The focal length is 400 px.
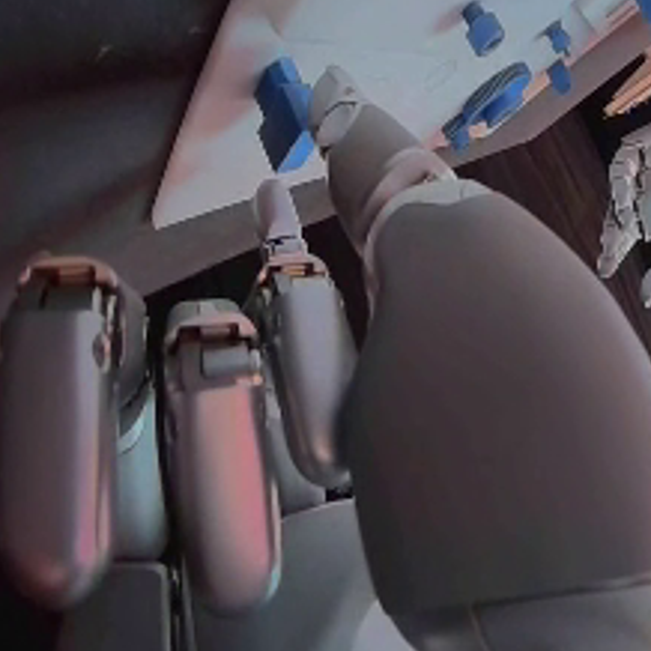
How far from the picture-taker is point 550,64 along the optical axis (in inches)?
11.09

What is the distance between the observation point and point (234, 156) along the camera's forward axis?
162 mm

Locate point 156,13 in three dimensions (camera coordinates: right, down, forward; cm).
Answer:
(-4.5, -6.1, 8.5)

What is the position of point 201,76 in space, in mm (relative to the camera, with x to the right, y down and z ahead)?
(-40, -60, 112)

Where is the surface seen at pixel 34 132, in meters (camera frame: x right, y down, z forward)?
(-0.084, -0.040, 0.093)

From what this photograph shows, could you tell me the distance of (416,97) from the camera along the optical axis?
20.5 cm

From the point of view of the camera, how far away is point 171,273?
26.6 centimetres

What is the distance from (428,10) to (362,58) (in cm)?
3.8

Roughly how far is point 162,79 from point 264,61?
32 mm

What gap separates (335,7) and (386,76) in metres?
0.082

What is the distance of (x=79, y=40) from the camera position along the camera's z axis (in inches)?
3.08

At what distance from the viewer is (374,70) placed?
0.153 metres

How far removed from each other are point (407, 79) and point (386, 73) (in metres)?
0.023

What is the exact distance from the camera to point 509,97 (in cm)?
24.9

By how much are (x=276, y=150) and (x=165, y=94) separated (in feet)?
0.127

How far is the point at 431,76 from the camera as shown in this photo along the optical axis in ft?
0.622

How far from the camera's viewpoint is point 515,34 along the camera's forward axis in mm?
184

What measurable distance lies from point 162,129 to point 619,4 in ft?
0.988
